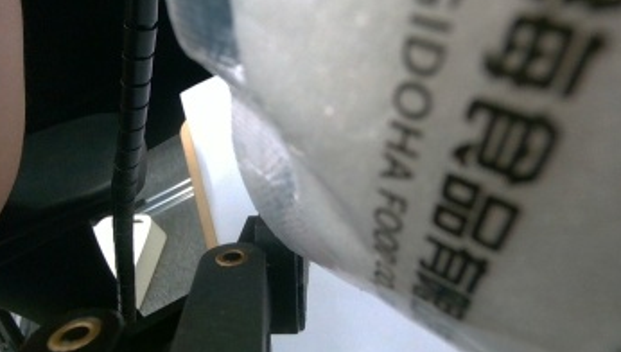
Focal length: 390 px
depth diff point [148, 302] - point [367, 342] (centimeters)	88.0
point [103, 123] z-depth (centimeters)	27.2
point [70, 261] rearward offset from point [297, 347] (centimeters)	5.9
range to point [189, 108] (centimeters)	36.0
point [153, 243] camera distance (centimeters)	112.8
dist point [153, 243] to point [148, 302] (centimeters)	16.1
